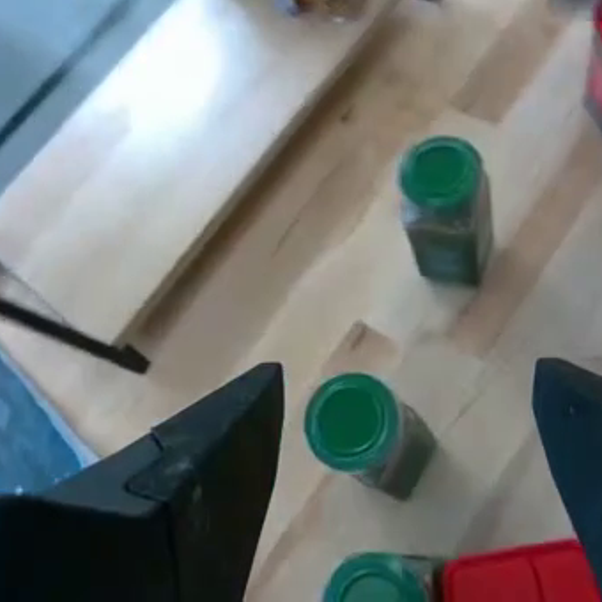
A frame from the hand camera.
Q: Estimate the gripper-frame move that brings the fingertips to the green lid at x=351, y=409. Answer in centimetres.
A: 1.0 left, then 8.5 down, then 12.8 forward
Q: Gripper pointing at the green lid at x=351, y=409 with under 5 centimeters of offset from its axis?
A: no
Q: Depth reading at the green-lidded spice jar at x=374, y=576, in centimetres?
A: 22.9
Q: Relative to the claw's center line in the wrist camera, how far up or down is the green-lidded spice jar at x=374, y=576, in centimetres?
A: 13.2 down
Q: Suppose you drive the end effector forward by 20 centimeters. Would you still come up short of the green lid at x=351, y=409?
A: no
